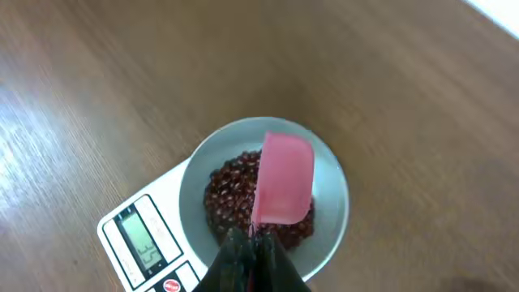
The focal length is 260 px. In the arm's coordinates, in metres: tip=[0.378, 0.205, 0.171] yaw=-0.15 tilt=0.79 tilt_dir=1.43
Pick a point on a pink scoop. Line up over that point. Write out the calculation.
Pink scoop: at (285, 173)
Spot straight below the gripper: (258, 244)
Offset right in the image: about 0.011 m
Offset up in the image: about 0.026 m
Image right, in the arm's axes = (cos(yaw), sin(yaw)) = (cos(-0.15), sin(-0.15)) = (0.989, -0.149)
Image up, in the arm's axes = (-sin(yaw), cos(yaw)) = (0.149, 0.989)
Move = offset right * image right + offset up * image up = 0.011 * (0.989, -0.149) + 0.026 * (0.149, 0.989) = (0.015, 0.024) m
Goal = tip + move = (0.378, 0.205) + (0.015, 0.024) = (0.393, 0.229) m
Distance to move = sqrt(0.015^2 + 0.024^2) = 0.028 m
Already lined up (within 0.02 m)? 0.028 >= 0.02, so no
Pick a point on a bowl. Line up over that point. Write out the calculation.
Bowl: at (237, 138)
Spot straight below the gripper: (258, 244)
Offset right in the image: about -0.018 m
Offset up in the image: about 0.081 m
Image right, in the arm's axes = (cos(yaw), sin(yaw)) = (cos(-0.15), sin(-0.15)) = (0.989, -0.149)
Image up, in the arm's axes = (-sin(yaw), cos(yaw)) = (0.149, 0.989)
Move = offset right * image right + offset up * image up = -0.018 * (0.989, -0.149) + 0.081 * (0.149, 0.989) = (-0.006, 0.083) m
Goal = tip + move = (0.378, 0.205) + (-0.006, 0.083) = (0.372, 0.288) m
Distance to move = sqrt((-0.006)^2 + 0.083^2) = 0.083 m
Already lined up (within 0.02 m)? 0.083 >= 0.02, so no
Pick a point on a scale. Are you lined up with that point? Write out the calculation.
Scale: at (157, 264)
Spot straight below the gripper: (258, 244)
Offset right in the image: about -0.090 m
Offset up in the image: about -0.020 m
Image right, in the arm's axes = (cos(yaw), sin(yaw)) = (cos(-0.15), sin(-0.15)) = (0.989, -0.149)
Image up, in the arm's axes = (-sin(yaw), cos(yaw)) = (0.149, 0.989)
Move = offset right * image right + offset up * image up = -0.090 * (0.989, -0.149) + (-0.020) * (0.149, 0.989) = (-0.092, -0.006) m
Goal = tip + move = (0.378, 0.205) + (-0.092, -0.006) = (0.286, 0.199) m
Distance to move = sqrt((-0.092)^2 + (-0.006)^2) = 0.092 m
Lined up (within 0.02 m)? 0.092 >= 0.02, so no
